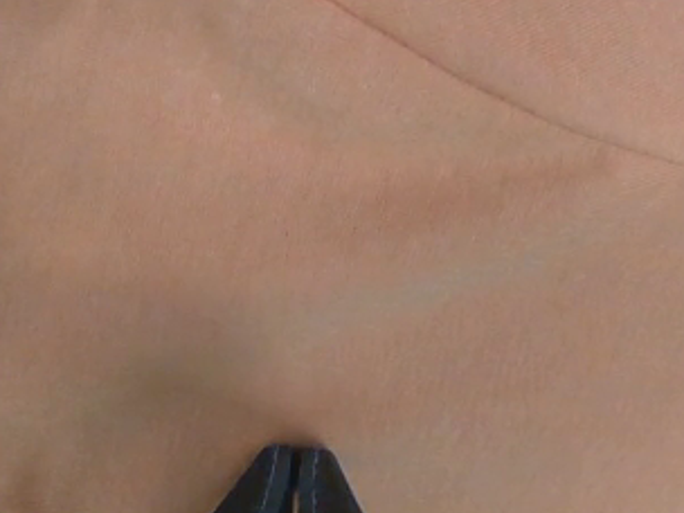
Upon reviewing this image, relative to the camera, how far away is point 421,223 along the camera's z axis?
137 mm

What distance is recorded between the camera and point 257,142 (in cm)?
13.2

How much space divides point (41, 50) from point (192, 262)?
3.6 centimetres

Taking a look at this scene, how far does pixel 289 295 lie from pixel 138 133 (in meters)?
0.033

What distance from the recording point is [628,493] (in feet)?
0.509

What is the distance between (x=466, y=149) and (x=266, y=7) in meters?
0.036

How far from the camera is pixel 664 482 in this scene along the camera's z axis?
0.509 feet

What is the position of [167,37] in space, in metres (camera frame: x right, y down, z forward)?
(-0.025, -0.031, 0.128)

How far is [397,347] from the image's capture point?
143 millimetres

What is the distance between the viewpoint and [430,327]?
14.2cm

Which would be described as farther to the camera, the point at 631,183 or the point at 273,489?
the point at 631,183

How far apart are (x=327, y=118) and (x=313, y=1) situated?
0.016 meters

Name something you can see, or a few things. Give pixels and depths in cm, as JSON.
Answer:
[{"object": "orange cloth", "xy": [507, 142], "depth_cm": 13.6}]

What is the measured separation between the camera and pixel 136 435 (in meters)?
0.142

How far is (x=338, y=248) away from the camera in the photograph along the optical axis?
0.136 m

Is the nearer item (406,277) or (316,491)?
(316,491)

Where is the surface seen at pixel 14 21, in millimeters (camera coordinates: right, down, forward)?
(-46, -32, 126)
